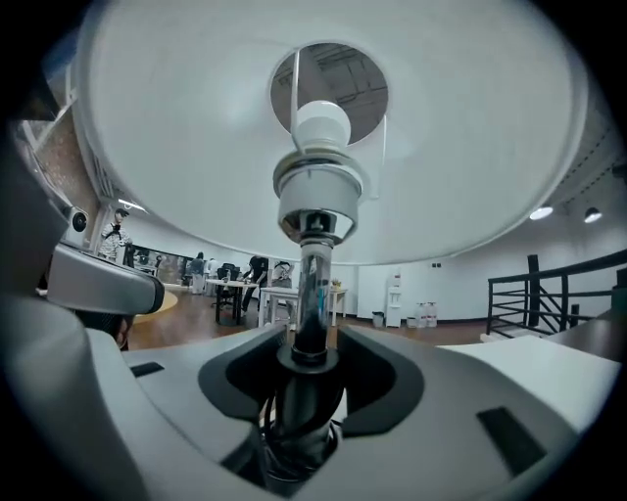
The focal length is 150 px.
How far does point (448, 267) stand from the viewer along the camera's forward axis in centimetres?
252.8

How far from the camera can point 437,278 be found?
260.3cm

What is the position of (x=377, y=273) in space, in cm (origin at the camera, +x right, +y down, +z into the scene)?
(150.9, 54.2, 319.5)

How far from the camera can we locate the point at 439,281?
2.569m

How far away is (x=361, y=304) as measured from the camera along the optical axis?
3.184m

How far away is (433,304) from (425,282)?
0.507 meters

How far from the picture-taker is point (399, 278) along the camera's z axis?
2.824m

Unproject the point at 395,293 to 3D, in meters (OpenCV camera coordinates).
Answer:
(1.707, 0.884, 2.726)

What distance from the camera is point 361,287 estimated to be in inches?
128.75

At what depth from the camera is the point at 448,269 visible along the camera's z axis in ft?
8.268

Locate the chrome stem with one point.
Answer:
[315,278]

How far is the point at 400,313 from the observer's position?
8.520 ft
